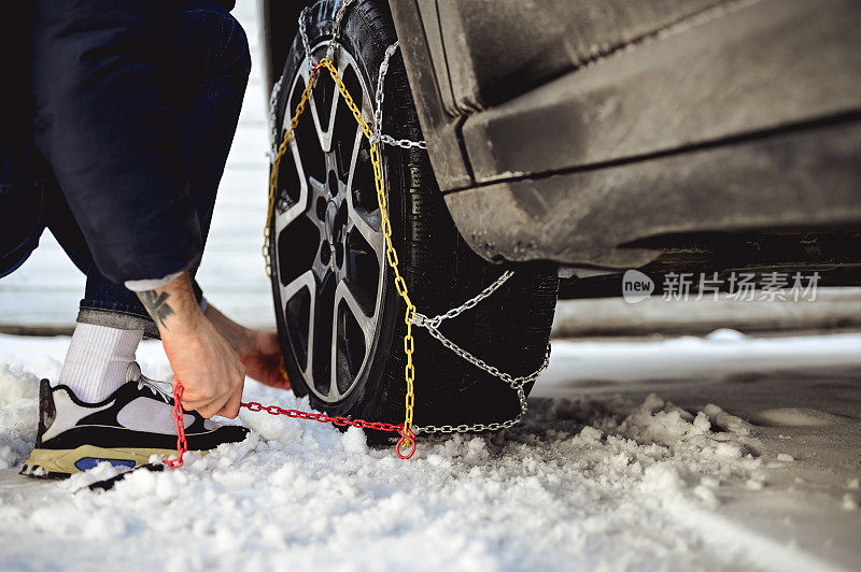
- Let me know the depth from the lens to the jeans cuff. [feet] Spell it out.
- Four feet
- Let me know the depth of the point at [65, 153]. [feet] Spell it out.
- Four feet
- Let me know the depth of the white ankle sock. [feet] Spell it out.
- Four feet
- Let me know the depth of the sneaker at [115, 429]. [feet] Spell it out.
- Four feet
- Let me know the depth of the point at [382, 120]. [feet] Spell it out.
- Four feet
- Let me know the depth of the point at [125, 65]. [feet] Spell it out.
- Four feet
